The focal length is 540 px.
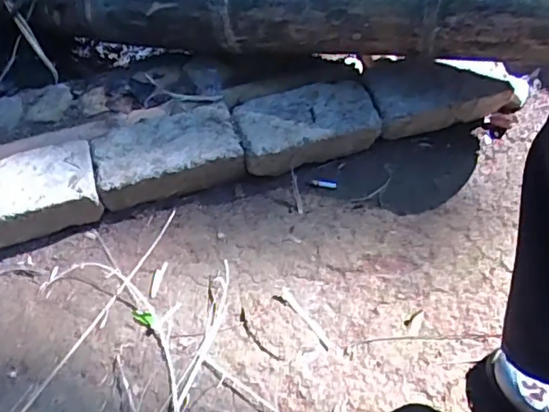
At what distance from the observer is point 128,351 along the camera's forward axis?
27.24 inches

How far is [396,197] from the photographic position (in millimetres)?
794

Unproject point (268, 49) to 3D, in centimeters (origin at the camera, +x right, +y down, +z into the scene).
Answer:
(-1.0, -23.7, 81.4)

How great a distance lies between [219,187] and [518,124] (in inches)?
19.06

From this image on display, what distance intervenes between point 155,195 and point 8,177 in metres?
0.200

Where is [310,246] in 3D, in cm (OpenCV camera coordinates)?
(5.0, 5.6, 75.7)

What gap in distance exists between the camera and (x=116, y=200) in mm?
768

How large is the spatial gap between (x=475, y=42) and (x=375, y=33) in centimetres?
13.2

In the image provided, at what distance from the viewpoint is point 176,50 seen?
884 mm

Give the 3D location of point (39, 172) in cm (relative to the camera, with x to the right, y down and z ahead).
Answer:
(-32.5, -4.6, 74.8)

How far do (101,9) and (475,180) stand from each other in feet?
2.072

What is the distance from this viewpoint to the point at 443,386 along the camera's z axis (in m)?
0.655

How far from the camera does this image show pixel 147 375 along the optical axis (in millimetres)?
673

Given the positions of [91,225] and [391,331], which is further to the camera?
[91,225]

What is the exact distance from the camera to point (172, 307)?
719 millimetres

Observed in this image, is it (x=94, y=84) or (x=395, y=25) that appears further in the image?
(x=94, y=84)

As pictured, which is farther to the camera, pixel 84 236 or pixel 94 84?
pixel 94 84

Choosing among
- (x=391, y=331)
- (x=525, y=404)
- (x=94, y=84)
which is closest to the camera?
(x=525, y=404)

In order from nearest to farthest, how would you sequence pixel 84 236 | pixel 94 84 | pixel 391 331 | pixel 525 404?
pixel 525 404 < pixel 391 331 < pixel 84 236 < pixel 94 84

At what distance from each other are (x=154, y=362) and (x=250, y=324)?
12.7cm

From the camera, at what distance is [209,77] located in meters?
0.864

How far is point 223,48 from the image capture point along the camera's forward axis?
0.826 meters

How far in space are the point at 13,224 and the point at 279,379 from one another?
1.337ft
